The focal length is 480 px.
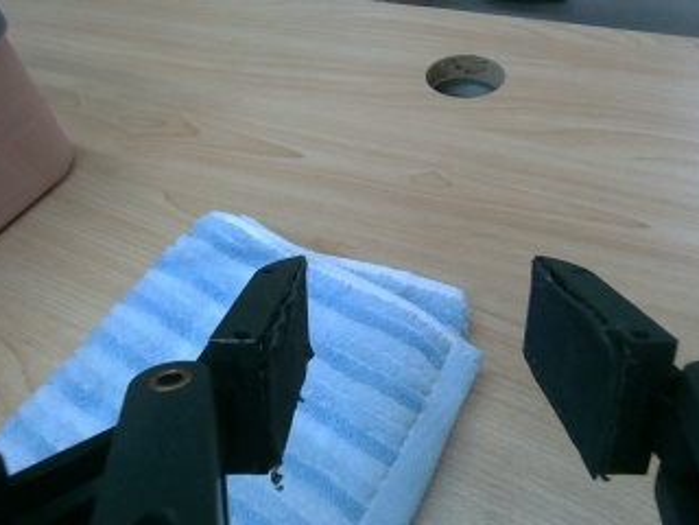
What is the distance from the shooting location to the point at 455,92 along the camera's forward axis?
28.4 centimetres

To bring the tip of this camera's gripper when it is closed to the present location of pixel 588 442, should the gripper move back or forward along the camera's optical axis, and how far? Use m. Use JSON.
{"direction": "back", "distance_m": 0.039}

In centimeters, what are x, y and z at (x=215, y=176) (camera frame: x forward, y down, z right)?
(26.0, -4.7, -7.2)

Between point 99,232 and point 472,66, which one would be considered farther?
point 472,66

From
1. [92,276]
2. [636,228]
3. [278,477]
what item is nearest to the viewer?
[278,477]

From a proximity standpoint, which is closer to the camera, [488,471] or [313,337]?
[488,471]

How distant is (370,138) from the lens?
0.27 m

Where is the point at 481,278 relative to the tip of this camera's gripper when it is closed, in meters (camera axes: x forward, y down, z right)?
(0.086, 0.001, 0.040)

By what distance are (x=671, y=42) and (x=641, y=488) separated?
28.5 cm

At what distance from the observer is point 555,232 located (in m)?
0.21

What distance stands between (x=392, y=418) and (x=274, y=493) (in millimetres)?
41

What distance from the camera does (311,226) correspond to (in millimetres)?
229

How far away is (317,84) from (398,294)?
0.18m

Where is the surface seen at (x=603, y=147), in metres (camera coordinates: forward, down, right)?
(0.239, -0.060, 0.133)

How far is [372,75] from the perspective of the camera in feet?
1.00

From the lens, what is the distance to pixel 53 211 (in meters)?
0.26

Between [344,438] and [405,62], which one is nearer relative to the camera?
[344,438]

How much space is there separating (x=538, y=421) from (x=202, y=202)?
18.7 cm

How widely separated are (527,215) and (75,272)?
213mm

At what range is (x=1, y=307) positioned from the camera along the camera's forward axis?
0.22m

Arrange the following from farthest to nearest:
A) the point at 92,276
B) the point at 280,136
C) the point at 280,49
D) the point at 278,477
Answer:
the point at 280,49 → the point at 280,136 → the point at 92,276 → the point at 278,477

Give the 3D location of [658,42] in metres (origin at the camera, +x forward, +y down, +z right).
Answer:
(0.293, -0.143, 0.201)

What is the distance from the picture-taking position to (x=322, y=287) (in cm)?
18.1

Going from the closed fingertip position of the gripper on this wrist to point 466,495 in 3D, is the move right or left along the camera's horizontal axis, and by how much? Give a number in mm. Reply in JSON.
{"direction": "right", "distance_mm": 21}

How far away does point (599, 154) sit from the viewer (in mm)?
236

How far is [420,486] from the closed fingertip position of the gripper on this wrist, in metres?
0.06

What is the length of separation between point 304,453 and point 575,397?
0.310ft
